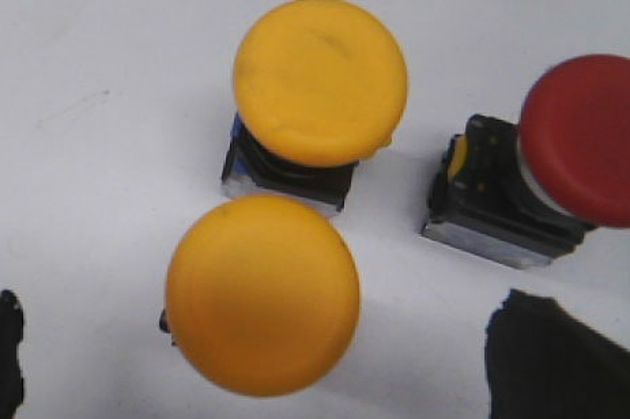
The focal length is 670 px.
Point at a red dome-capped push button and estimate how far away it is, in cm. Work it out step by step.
Location: (606, 125)
Opposite edges: (607, 55), (607, 225)
Size in the image = 225 - 55 = 170 px
True size ~ 3.8 cm
Distance from the camera = focal length * true size / size in the image = 670 * 3.8 / 170 = 15.0 cm
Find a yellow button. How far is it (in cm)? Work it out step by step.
Location: (261, 282)
Opposite edges: (262, 196), (262, 395)
Size in the image = 395 - 196 = 199 px
True size ~ 3.8 cm
Distance from the camera = focal length * true size / size in the image = 670 * 3.8 / 199 = 12.8 cm
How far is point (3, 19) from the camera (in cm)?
22.0
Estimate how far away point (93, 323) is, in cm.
19.7
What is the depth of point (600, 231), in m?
0.215
